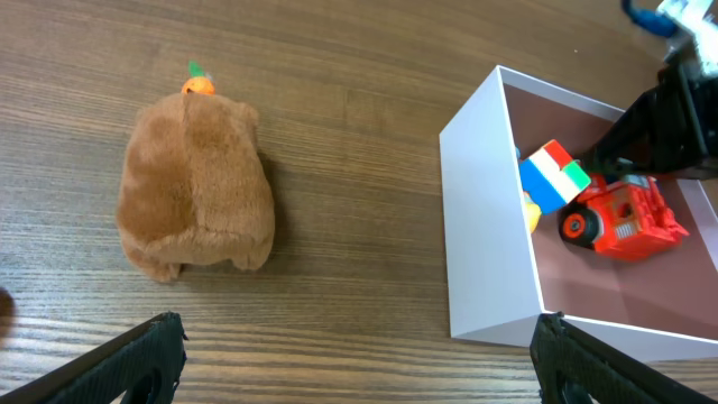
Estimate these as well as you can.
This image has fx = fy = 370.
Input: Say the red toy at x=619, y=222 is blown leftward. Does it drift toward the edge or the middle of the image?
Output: the middle
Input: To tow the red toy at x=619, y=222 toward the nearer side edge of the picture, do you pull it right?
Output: yes
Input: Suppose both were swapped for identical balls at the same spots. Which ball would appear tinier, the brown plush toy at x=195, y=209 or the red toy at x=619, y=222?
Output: the red toy
